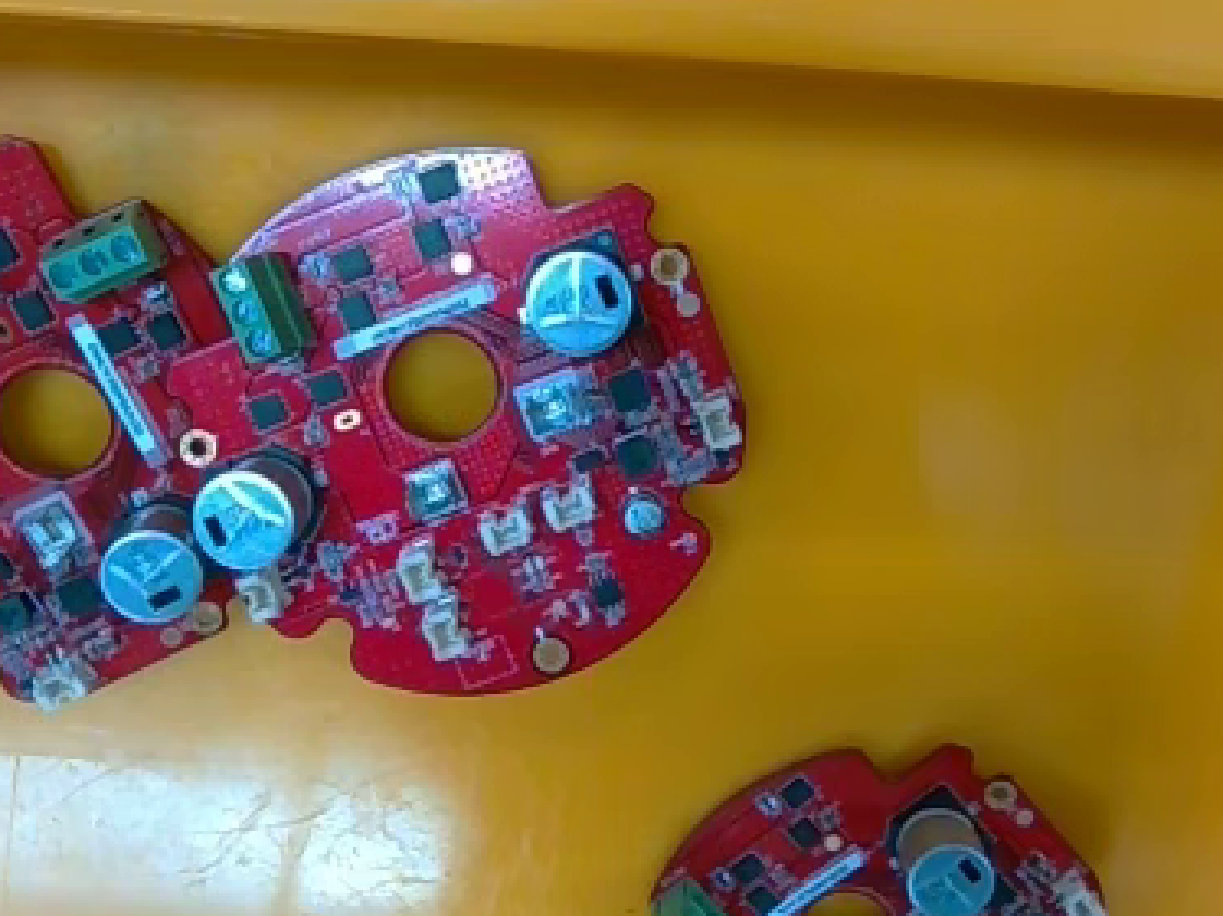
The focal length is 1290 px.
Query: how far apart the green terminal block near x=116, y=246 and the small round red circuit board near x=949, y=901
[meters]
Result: approximately 0.182 m
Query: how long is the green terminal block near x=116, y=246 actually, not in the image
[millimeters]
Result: approximately 18 mm
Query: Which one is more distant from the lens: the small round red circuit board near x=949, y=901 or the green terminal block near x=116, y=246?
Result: the small round red circuit board
